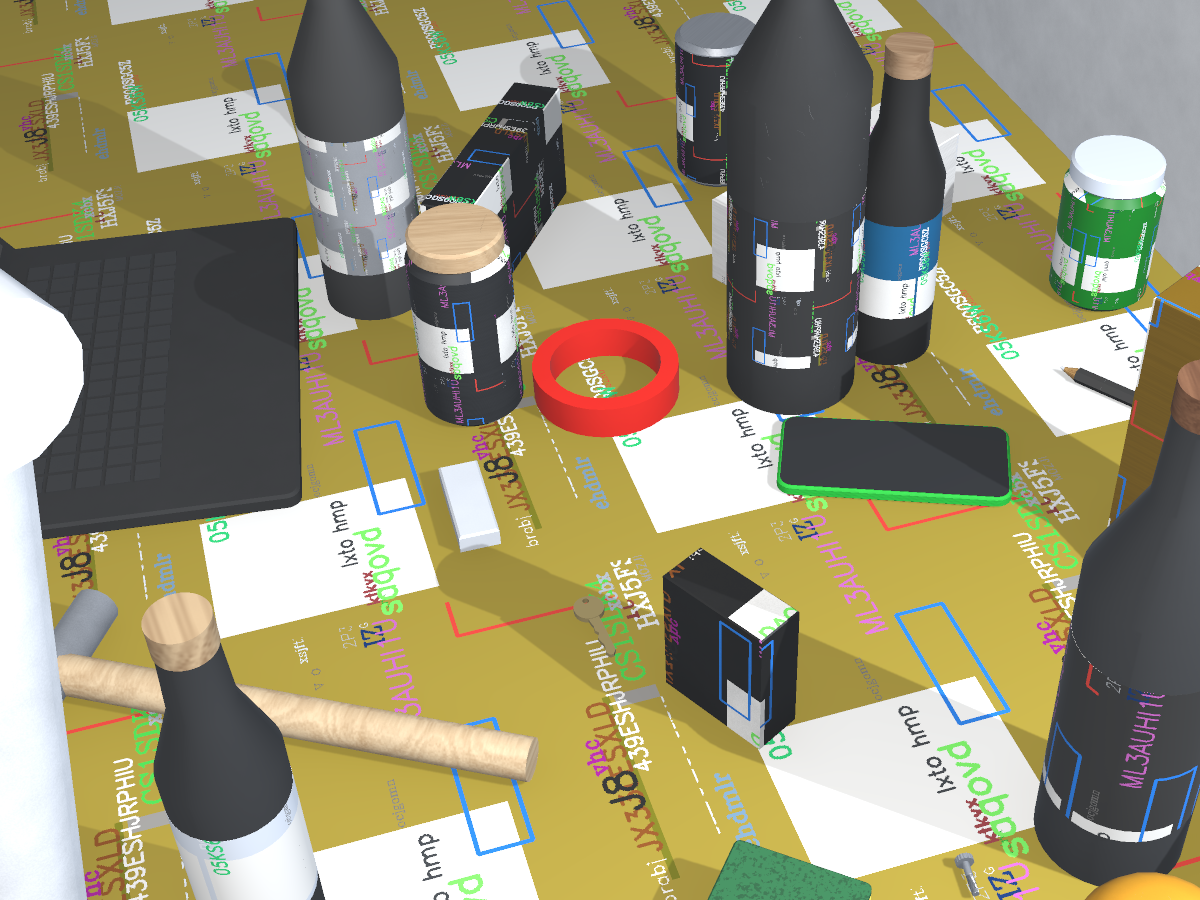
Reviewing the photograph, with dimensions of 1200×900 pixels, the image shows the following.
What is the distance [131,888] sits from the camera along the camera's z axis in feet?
2.98

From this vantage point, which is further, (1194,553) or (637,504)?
(637,504)

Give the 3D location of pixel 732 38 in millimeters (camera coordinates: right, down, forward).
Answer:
(101, -312, 1315)

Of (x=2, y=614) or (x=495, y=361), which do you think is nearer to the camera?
(x=2, y=614)

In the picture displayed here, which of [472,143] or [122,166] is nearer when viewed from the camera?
[472,143]

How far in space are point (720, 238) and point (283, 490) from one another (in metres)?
0.37

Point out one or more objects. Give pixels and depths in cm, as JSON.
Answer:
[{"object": "box", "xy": [731, 647], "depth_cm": 92.4}, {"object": "can", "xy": [705, 93], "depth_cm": 132.6}]

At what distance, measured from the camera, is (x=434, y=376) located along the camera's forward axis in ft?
3.77

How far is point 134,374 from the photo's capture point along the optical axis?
1.22 meters

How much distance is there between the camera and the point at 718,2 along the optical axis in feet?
5.31

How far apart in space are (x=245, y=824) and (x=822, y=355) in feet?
1.72

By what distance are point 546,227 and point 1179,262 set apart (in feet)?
1.85

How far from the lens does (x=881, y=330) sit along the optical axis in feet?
3.89

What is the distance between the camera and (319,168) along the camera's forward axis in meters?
1.19

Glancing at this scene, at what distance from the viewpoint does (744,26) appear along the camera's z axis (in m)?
1.33

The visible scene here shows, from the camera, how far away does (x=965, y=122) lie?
1440mm

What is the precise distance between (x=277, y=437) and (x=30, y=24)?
712 millimetres

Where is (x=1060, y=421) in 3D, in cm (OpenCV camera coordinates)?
(30.6, -1.9, 115.2)
